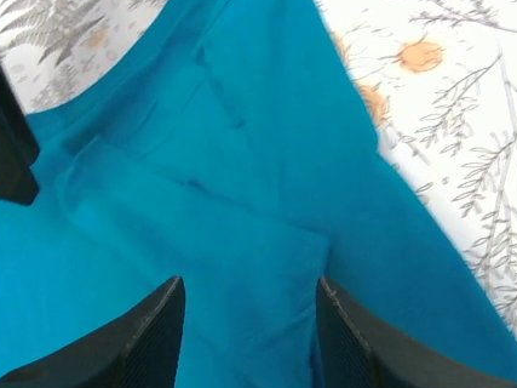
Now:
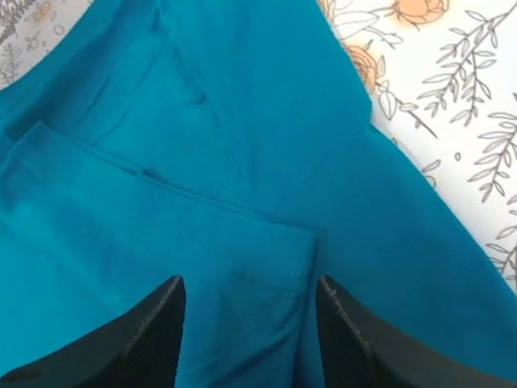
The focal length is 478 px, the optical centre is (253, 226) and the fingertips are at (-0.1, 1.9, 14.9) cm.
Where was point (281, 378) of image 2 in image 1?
[303, 349]
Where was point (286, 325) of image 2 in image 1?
[305, 309]
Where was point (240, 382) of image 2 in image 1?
[267, 352]
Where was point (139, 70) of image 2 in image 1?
[184, 96]
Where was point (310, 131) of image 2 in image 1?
[327, 155]
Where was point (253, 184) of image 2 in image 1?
[280, 196]
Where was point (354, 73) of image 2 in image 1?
[363, 109]
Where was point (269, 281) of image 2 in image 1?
[292, 274]
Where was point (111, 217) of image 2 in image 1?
[160, 218]
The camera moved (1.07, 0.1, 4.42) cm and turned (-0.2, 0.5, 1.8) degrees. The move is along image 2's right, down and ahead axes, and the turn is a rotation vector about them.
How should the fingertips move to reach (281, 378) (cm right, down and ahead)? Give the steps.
In image 1: (303, 349)
Lens distortion: small
Without the rotation = (303, 349) rotated by (0.2, -0.5, -1.8) degrees = (303, 346)
Disparity in y = 346 - 378 = -32 px
Pixels from centre = 346 - 226 = 120 px
Depth = (focal length * move down - pixels from centre * move ahead) / disparity = (478 * 0.1 - 120 * 4.42) / (-32) = (47.8 - 530.4) / (-32) = -482.6 / (-32) = 15.1 cm
Right of the camera = (x - centre x) * depth / focal length = (281 - 253) * 15.1 / 478 = 0.9 cm
Down from the camera = (y - centre y) * depth / focal length = (378 - 226) * 15.1 / 478 = 4.8 cm
From the fingertips = (right, down, depth) - fingertips = (0.9, 4.8, 15.1) - (-0.1, 1.9, 14.9) = (1.0, 2.9, 0.2) cm
Between the fingers? no
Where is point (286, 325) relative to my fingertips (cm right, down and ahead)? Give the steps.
In image 1: (305, 309)
Lens distortion: small
Without the rotation = (305, 309) rotated by (0.2, -0.5, -1.8) degrees = (303, 306)
Disparity in y = 306 - 325 = -19 px
Pixels from centre = 306 - 226 = 80 px
Depth = (focal length * move down - pixels from centre * move ahead) / disparity = (478 * 0.1 - 80 * 4.42) / (-19) = (47.8 - 353.6) / (-19) = -305.8 / (-19) = 16.1 cm
Right of the camera = (x - centre x) * depth / focal length = (286 - 253) * 16.1 / 478 = 1.1 cm
Down from the camera = (y - centre y) * depth / focal length = (325 - 226) * 16.1 / 478 = 3.3 cm
From the fingertips = (right, down, depth) - fingertips = (1.1, 3.3, 16.1) - (-0.1, 1.9, 14.9) = (1.2, 1.4, 1.2) cm
Between the fingers? no
